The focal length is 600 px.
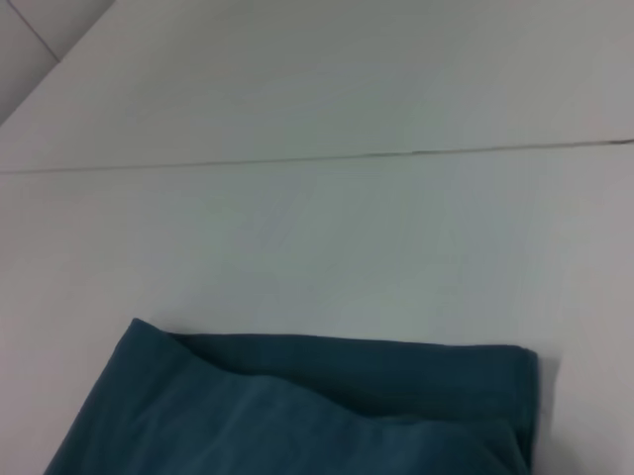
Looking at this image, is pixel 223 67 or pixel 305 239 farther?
pixel 223 67

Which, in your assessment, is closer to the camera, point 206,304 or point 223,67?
point 206,304

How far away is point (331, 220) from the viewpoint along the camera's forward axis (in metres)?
0.36

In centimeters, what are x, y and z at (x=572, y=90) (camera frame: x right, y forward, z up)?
(14.2, 34.5, 8.5)

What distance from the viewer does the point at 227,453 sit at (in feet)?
0.77

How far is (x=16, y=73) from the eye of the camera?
0.79 metres

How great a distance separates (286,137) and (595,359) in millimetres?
274

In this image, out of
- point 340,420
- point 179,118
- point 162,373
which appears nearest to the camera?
point 340,420

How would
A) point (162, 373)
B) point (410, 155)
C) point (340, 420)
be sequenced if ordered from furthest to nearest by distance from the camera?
point (410, 155) > point (162, 373) > point (340, 420)

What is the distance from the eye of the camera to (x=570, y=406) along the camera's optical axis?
231mm

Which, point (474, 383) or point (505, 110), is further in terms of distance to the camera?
point (505, 110)

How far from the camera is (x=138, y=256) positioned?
1.395 feet

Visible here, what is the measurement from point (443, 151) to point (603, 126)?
3.38 inches

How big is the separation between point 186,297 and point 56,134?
368 mm

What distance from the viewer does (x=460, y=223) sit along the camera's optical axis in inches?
12.44

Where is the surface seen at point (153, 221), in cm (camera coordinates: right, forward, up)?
(-12.6, 44.8, 1.4)

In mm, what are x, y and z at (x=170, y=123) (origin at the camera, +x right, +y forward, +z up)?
(-137, 542, 106)

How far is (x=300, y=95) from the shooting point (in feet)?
1.55

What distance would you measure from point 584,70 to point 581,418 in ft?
0.70

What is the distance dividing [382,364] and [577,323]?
0.08 metres

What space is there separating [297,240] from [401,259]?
74 mm

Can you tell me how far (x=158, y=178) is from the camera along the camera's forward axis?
19.09 inches

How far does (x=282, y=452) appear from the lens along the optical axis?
0.22m
